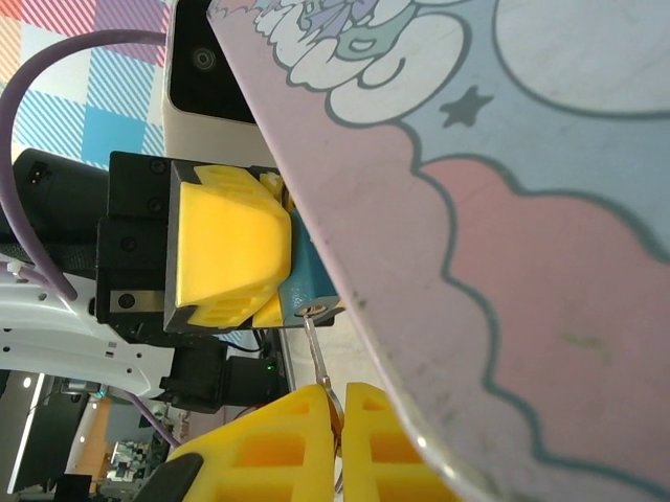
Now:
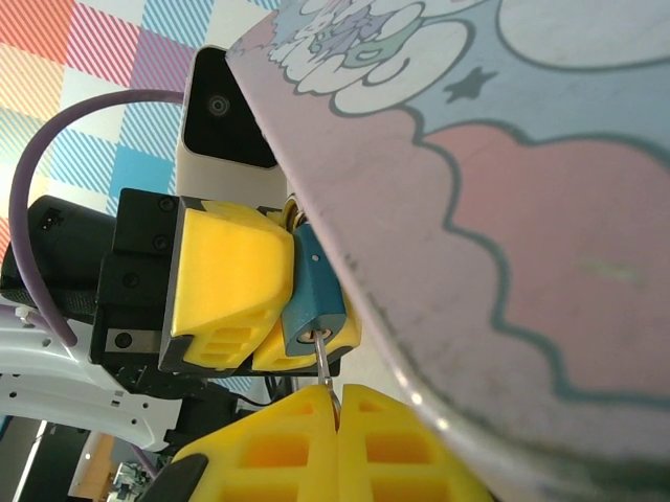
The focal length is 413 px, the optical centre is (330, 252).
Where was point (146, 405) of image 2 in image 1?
[139, 355]
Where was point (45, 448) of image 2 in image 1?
[39, 421]
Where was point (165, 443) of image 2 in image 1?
[161, 390]
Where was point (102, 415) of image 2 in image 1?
[97, 366]
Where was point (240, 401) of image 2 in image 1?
[230, 348]
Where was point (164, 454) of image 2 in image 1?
[160, 400]
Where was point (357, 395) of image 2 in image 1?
on the gripper
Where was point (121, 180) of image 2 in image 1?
[93, 143]
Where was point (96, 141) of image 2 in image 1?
[63, 102]
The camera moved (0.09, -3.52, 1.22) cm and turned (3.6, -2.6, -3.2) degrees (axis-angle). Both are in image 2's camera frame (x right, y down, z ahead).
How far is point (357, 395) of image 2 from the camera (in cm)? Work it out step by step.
Match in image 1: it moves with the camera, so can't triangulate
Estimated depth ≈ 8.3 cm
